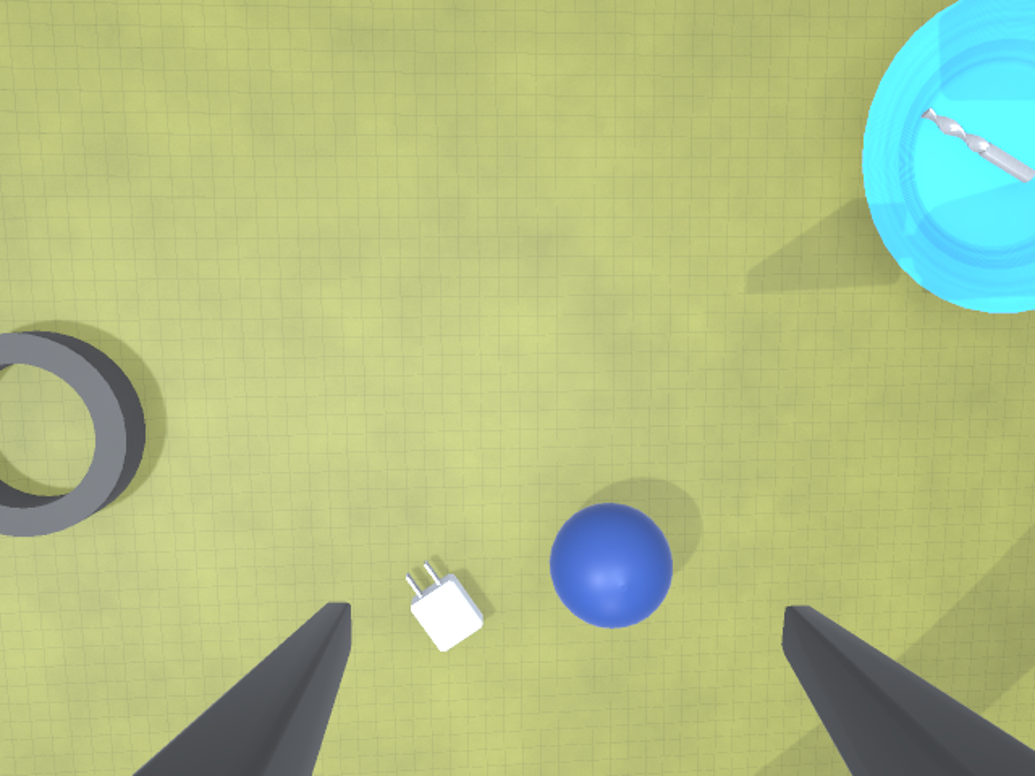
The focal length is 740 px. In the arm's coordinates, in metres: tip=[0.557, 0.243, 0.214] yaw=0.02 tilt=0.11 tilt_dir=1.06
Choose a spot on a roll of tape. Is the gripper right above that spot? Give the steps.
Roll of tape: at (110, 427)
Where the gripper would land: (497, 407)
Offset right in the image ≈ -0.202 m
Offset up in the image ≈ -0.009 m
Image right, in the arm's axes = (cos(yaw), sin(yaw)) = (cos(0.02), sin(0.02)) = (1.000, 0.020)
Image up, in the arm's axes = (-sin(yaw), cos(yaw)) = (-0.020, 1.000)
Move = offset right × image right + offset up × image up = -0.202 × (1.000, 0.020) + (-0.009) × (-0.020, 1.000) = (-0.202, -0.013) m
New position = tip + move = (0.557, 0.243) + (-0.202, -0.013) = (0.355, 0.230) m
Length of the move = √((-0.202)² + (-0.013)²) = 0.202 m
Lined up (within 0.02 m)? 0.202 ≥ 0.02, so no
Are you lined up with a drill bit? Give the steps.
Drill bit: at (982, 147)
Where the gripper would land: (497, 407)
Offset right in the image ≈ 0.269 m
Offset up in the image ≈ 0.151 m
Image right, in the arm's axes = (cos(yaw), sin(yaw)) = (cos(0.02), sin(0.02)) = (1.000, 0.020)
Image up, in the arm's axes = (-sin(yaw), cos(yaw)) = (-0.020, 1.000)
Move = offset right × image right + offset up × image up = 0.269 × (1.000, 0.020) + 0.151 × (-0.020, 1.000) = (0.266, 0.156) m
New position = tip + move = (0.557, 0.243) + (0.266, 0.156) = (0.823, 0.399) m
Length of the move = √(0.266² + 0.156²) = 0.308 m
Lined up (within 0.02 m)? 0.308 ≥ 0.02, so no
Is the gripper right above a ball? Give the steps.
Ball: at (610, 565)
Where the gripper would land: (497, 407)
Offset right in the image ≈ 0.055 m
Offset up in the image ≈ -0.070 m
Image right, in the arm's axes = (cos(yaw), sin(yaw)) = (cos(0.02), sin(0.02)) = (1.000, 0.020)
Image up, in the arm's axes = (-sin(yaw), cos(yaw)) = (-0.020, 1.000)
Move = offset right × image right + offset up × image up = 0.055 × (1.000, 0.020) + (-0.070) × (-0.020, 1.000) = (0.056, -0.069) m
New position = tip + move = (0.557, 0.243) + (0.056, -0.069) = (0.613, 0.174) m
Length of the move = √(0.056² + (-0.069)²) = 0.089 m
Lined up (within 0.02 m)? 0.089 ≥ 0.02, so no
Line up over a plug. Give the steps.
Plug: at (445, 610)
Where the gripper would land: (497, 407)
Offset right in the image ≈ -0.028 m
Offset up in the image ≈ -0.114 m
Image right, in the arm's axes = (cos(yaw), sin(yaw)) = (cos(0.02), sin(0.02)) = (1.000, 0.020)
Image up, in the arm's axes = (-sin(yaw), cos(yaw)) = (-0.020, 1.000)
Move = offset right × image right + offset up × image up = -0.028 × (1.000, 0.020) + (-0.114) × (-0.020, 1.000) = (-0.026, -0.115) m
New position = tip + move = (0.557, 0.243) + (-0.026, -0.115) = (0.531, 0.128) m
Length of the move = √((-0.026)² + (-0.115)²) = 0.118 m
Lined up before moving (within 0.02 m)? 0.118 ≥ 0.02, so no
